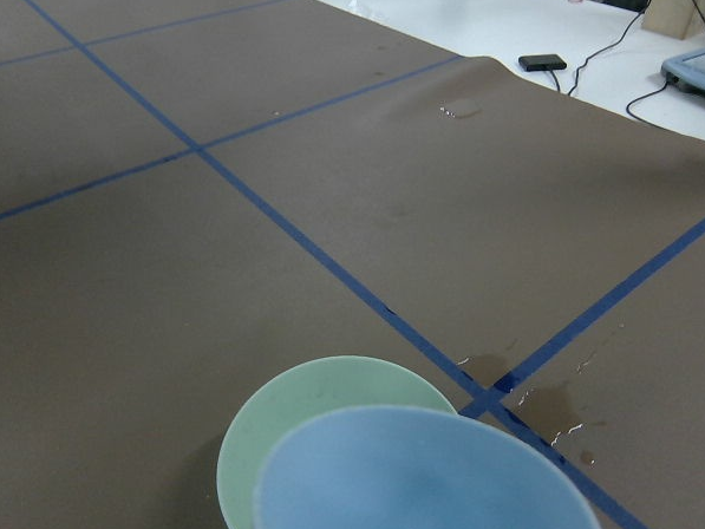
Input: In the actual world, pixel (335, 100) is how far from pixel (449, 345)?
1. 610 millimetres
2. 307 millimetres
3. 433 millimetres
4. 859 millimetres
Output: 3
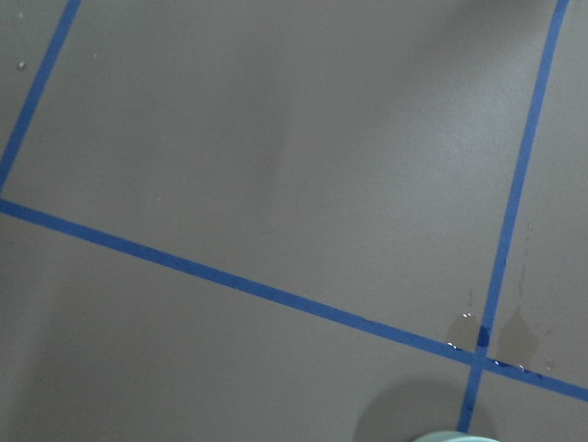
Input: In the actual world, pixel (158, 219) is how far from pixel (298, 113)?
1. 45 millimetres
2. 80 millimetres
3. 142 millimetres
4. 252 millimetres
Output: 3
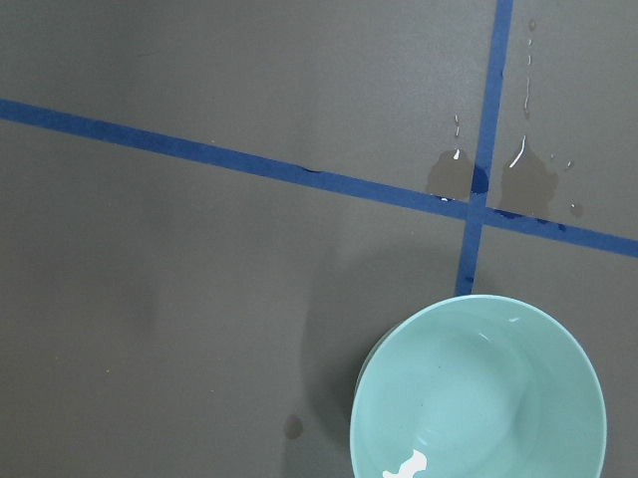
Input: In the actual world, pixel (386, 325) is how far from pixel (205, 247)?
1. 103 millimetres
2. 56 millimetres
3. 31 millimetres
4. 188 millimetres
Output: 1
